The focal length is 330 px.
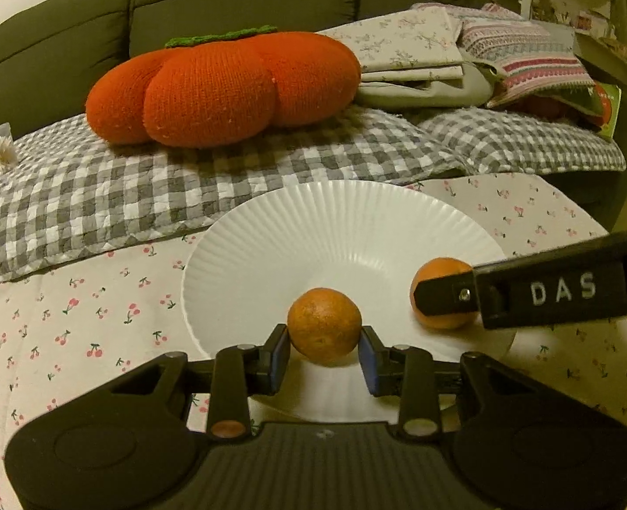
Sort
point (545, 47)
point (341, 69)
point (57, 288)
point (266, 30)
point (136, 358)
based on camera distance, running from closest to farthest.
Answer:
point (136, 358)
point (57, 288)
point (341, 69)
point (266, 30)
point (545, 47)

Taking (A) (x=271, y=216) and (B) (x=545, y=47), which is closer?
(A) (x=271, y=216)

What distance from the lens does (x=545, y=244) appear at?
0.872ft

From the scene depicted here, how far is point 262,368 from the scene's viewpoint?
103 millimetres

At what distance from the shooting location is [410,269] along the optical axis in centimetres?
23.2

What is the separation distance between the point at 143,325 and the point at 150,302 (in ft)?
0.073

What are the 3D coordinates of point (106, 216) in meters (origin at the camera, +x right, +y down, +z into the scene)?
(-0.194, -0.036, 0.260)

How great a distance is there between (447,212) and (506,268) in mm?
178

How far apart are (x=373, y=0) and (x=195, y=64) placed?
69.8 cm

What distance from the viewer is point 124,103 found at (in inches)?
9.85

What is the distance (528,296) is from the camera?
7.1 centimetres

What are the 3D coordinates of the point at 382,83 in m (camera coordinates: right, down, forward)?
(0.110, -0.277, 0.469)

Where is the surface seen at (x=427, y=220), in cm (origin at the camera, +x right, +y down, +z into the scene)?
(9.0, -2.7, 24.7)

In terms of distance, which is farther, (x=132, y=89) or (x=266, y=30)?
(x=266, y=30)

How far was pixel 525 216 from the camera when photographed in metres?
0.302

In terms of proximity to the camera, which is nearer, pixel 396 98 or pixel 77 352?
pixel 77 352

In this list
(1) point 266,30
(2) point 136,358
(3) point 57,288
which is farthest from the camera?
(1) point 266,30

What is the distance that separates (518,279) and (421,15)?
64.5 cm

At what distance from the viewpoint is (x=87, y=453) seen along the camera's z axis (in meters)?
0.043

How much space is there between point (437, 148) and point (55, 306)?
1.412 feet

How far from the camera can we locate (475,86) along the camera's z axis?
1.474 feet

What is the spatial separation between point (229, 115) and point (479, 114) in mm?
401

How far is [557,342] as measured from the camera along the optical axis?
0.181 meters
